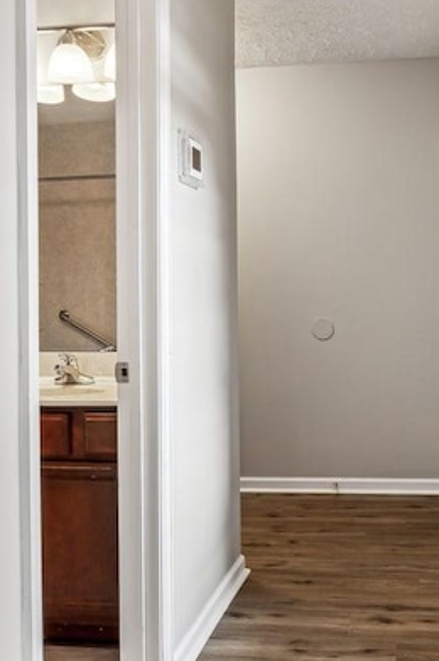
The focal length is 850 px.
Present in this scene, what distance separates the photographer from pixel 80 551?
9.66 feet

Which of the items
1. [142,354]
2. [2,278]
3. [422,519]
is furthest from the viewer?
[422,519]

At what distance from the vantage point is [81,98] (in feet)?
11.7

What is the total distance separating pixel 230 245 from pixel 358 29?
1499mm

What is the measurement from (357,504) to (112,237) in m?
2.00

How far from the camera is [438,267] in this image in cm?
465

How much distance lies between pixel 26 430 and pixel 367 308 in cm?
337

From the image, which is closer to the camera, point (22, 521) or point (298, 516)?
point (22, 521)

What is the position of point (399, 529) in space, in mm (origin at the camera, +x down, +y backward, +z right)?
(939, -4012, 858)

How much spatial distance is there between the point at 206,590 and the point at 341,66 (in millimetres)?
3062

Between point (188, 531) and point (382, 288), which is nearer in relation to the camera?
point (188, 531)

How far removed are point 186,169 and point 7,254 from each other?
121 cm

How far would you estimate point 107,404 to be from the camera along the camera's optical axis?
2887mm

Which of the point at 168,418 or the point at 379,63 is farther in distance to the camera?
the point at 379,63

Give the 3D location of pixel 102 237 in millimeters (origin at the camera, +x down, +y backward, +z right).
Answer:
(-384, -3534, -466)

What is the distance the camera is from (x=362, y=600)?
313cm

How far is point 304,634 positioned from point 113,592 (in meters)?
0.64

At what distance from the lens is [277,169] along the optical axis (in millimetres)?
4853

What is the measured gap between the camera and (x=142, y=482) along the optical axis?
2.40 m

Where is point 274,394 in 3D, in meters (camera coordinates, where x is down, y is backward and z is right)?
(0.36, -4.88, 0.33)

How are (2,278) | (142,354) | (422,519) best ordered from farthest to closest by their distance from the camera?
1. (422,519)
2. (142,354)
3. (2,278)

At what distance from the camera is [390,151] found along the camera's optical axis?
468 centimetres

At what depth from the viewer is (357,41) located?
4.28 meters
